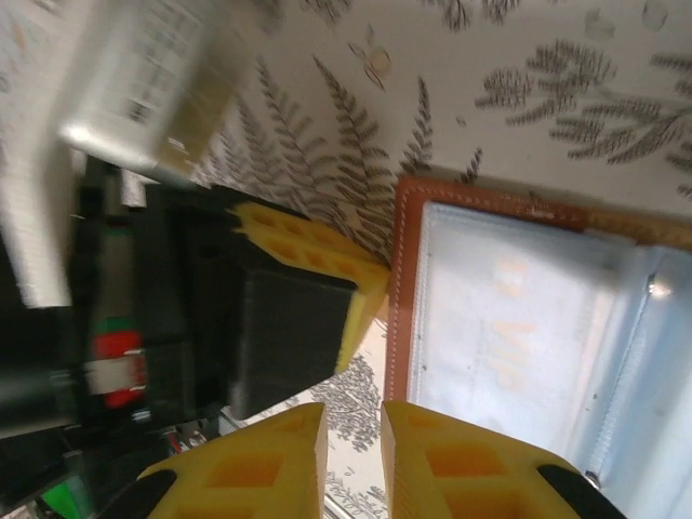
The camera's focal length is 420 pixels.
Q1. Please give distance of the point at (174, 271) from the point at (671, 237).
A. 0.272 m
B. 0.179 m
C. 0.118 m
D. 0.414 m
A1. C. 0.118 m

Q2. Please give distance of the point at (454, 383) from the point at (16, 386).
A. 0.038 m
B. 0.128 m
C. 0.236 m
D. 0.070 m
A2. B. 0.128 m

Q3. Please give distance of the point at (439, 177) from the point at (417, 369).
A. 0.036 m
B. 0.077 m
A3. B. 0.077 m

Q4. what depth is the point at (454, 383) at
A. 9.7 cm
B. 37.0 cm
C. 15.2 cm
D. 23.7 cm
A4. C. 15.2 cm

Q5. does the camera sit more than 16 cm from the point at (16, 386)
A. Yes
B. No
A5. B. No

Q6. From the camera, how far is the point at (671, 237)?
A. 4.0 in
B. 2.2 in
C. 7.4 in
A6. A. 4.0 in

